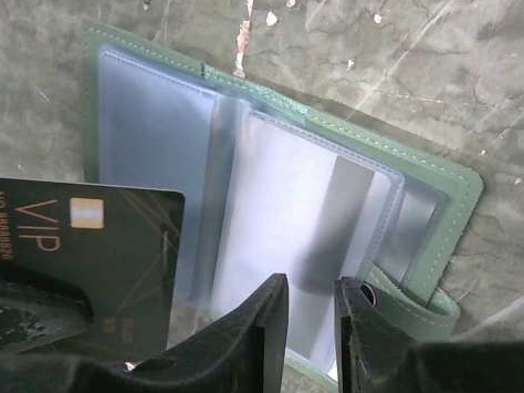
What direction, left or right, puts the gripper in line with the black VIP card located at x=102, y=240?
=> left
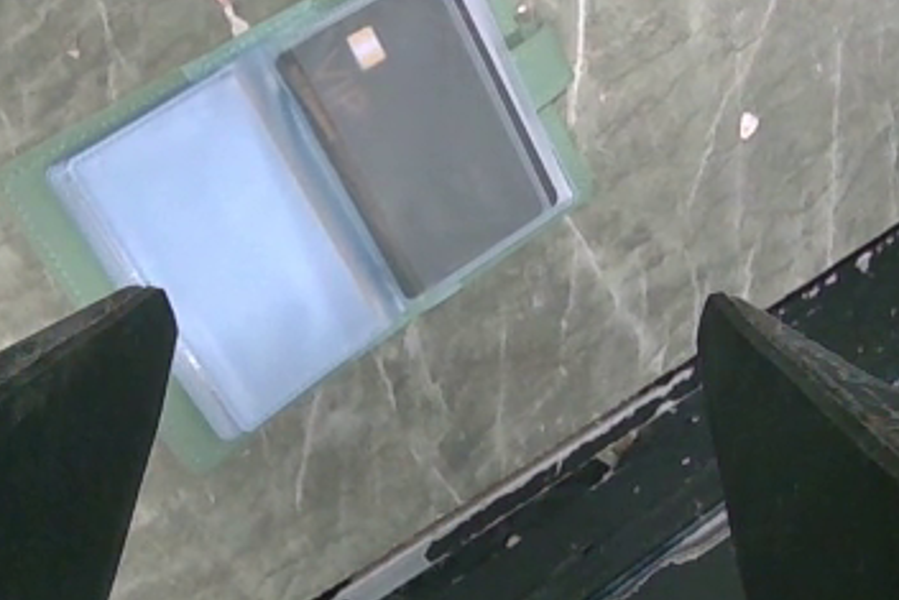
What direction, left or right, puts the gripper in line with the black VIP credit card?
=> left
